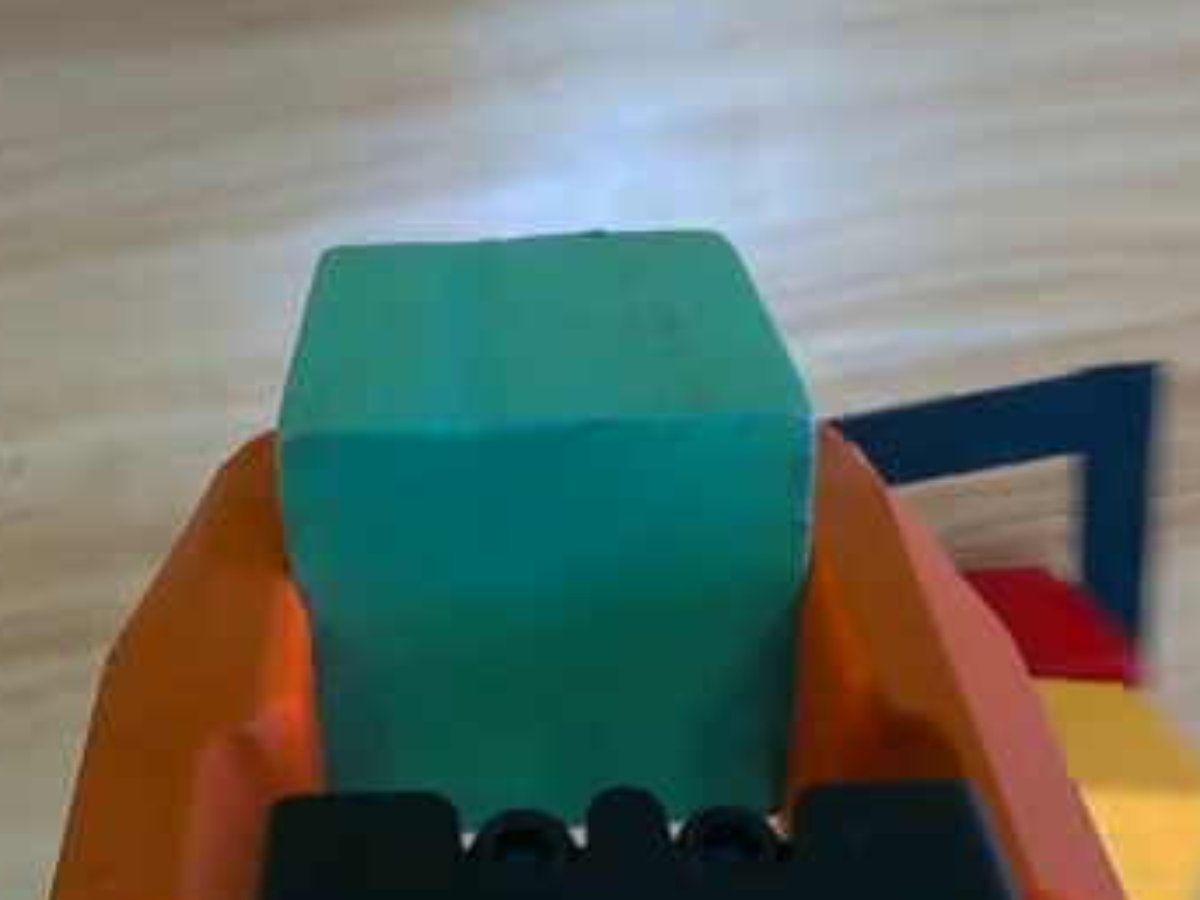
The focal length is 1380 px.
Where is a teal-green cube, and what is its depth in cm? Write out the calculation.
Pixel: (547, 439)
Edges: (287, 541), (808, 516)
Apparent size = √((808 - 287)² + (541 - 516)²) = 522 px
True size ≈ 4.2 cm
Distance from the camera = focal length × true size / apparent size = 1380 × 4.2 / 522 = 11.1 cm
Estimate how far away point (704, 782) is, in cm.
12.1
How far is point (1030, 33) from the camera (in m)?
0.274
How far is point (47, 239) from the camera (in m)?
0.278
